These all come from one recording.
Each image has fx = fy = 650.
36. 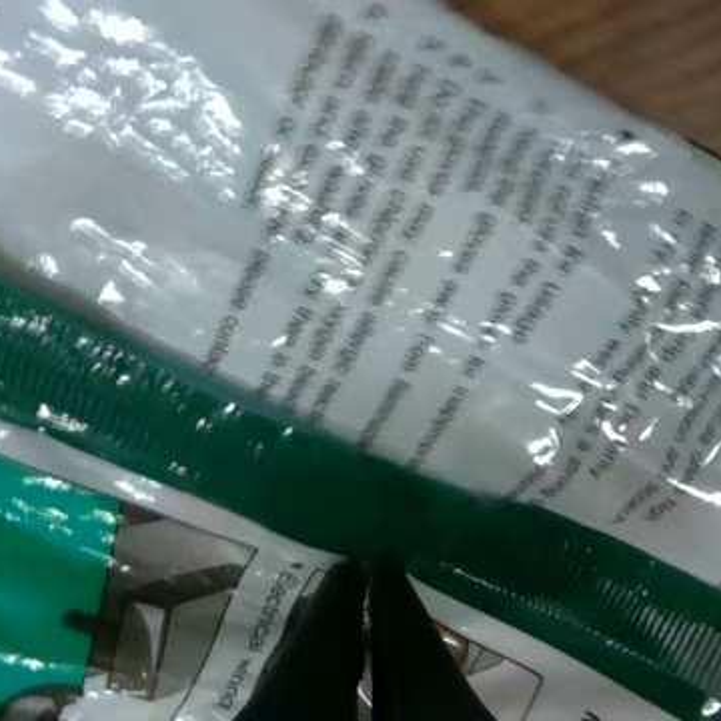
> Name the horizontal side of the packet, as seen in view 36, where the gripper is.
left
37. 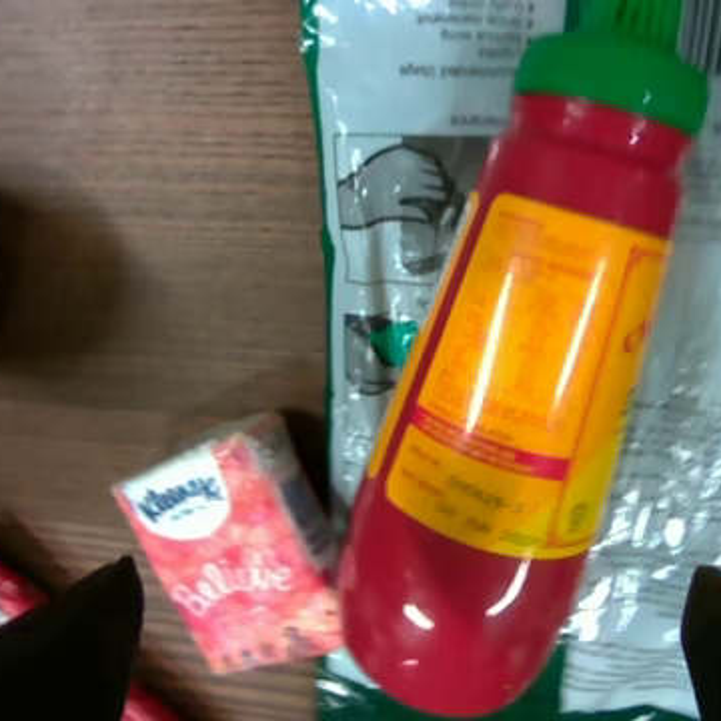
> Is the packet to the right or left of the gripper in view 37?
left
